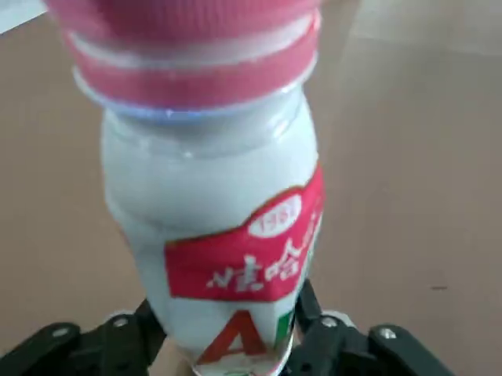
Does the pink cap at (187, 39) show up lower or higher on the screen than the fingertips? higher
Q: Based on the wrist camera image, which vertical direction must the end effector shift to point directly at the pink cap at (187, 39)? up
